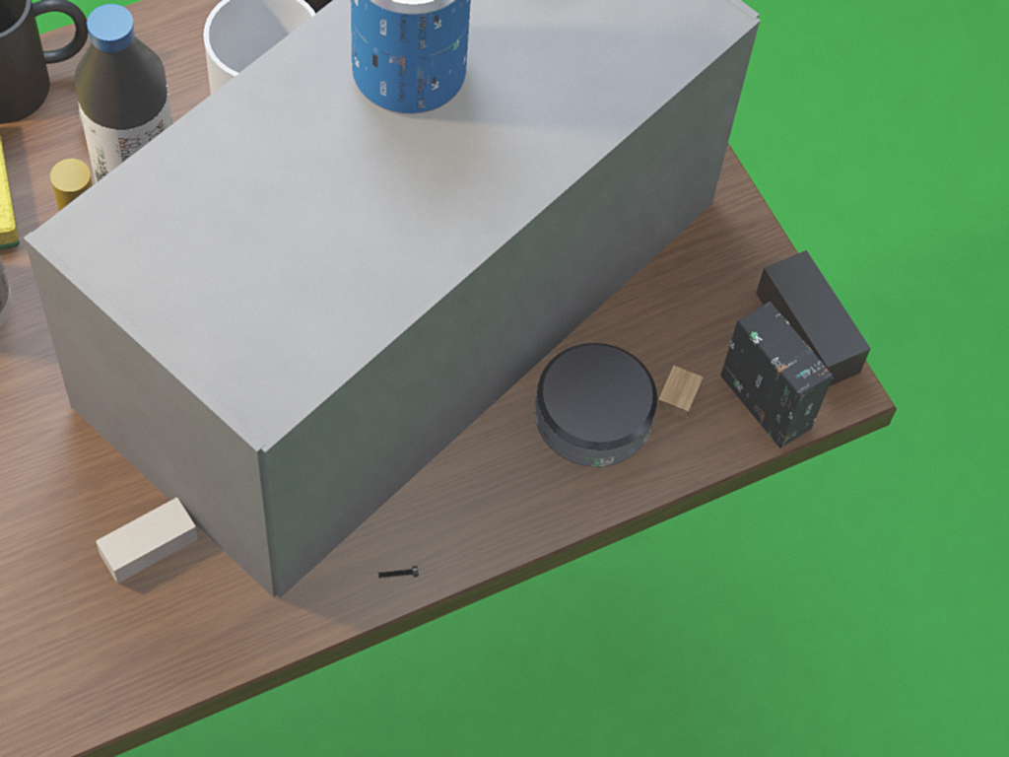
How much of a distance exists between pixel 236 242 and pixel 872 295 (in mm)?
1439

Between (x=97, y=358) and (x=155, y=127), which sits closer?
(x=97, y=358)

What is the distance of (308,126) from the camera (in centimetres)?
131.0

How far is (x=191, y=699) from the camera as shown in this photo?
1.357m

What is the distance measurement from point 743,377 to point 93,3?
4.989 feet

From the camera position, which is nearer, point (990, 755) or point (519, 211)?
point (519, 211)

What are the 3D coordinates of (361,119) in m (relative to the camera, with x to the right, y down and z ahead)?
(-0.091, -0.165, 1.315)

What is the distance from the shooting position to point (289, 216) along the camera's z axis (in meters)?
1.278

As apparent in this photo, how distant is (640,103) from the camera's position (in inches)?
52.49

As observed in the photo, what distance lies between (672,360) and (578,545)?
163mm

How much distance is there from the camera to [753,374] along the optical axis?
56.89 inches

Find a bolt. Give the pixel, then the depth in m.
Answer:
(400,573), 1.402 m

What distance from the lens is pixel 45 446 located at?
143.9 cm

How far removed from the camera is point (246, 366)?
1.226 metres

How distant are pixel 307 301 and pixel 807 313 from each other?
40.9 cm

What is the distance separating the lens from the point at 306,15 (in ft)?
4.995

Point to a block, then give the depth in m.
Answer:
(680, 391), 1.474 m

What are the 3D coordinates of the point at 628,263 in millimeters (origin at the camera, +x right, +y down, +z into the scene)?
(90, -84, 1501)

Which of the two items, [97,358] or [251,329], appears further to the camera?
[97,358]
